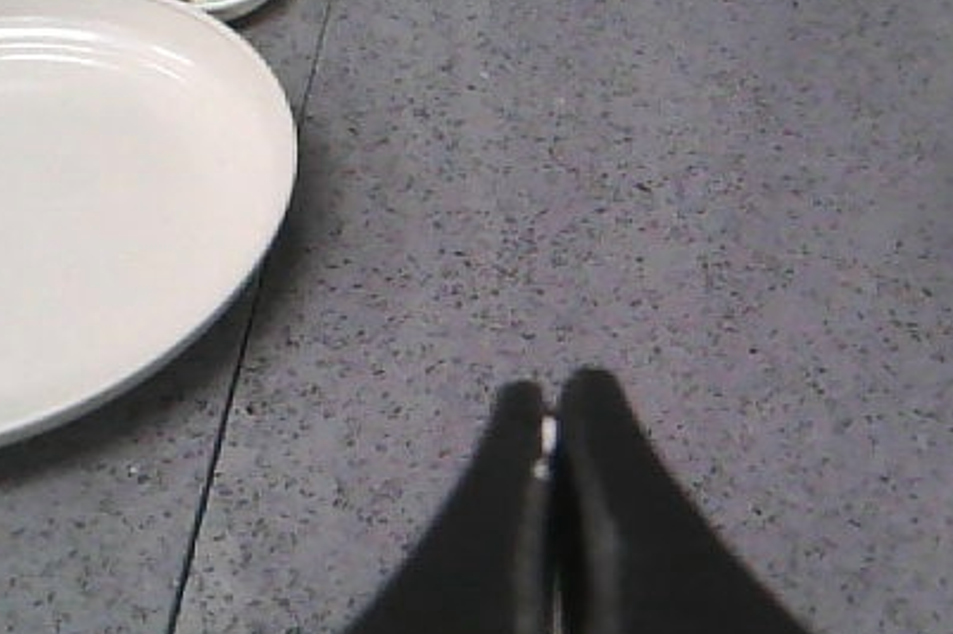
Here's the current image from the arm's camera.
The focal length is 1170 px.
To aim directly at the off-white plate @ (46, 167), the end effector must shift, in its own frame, down.
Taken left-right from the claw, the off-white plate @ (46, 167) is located 17.2 centimetres to the left.
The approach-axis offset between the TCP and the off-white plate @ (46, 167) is 26.5 centimetres.
